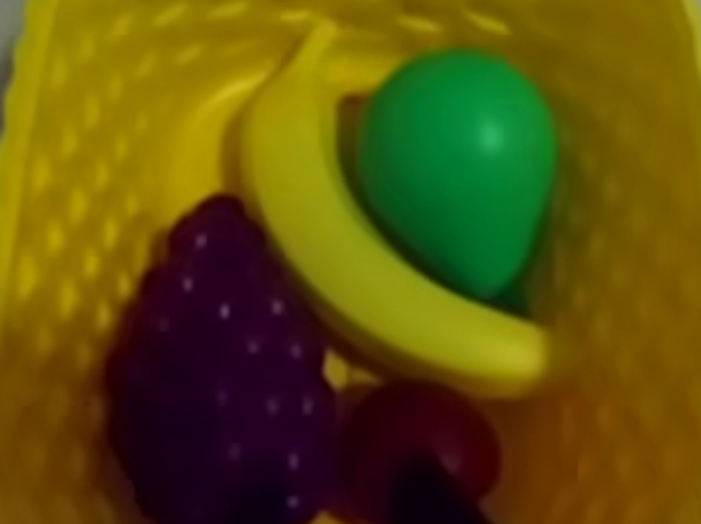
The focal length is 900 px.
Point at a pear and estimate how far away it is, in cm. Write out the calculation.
Pixel: (456, 172)
Endpoints: (426, 272), (480, 53)
Span in pixels = sqrt((480 - 426)^2 + (272 - 53)^2) = 226 px
Real span: about 7.6 cm
Distance = focal length * real span / span in pixels = 900 * 7.6 / 226 = 30.3 cm
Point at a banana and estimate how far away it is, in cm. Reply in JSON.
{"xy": [340, 253], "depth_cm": 29.2}
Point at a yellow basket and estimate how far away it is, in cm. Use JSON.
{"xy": [145, 42], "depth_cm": 30.1}
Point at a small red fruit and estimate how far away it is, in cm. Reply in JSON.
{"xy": [432, 432], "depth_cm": 27.0}
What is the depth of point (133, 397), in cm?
26.2
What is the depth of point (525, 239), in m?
0.300
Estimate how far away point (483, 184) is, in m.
0.286
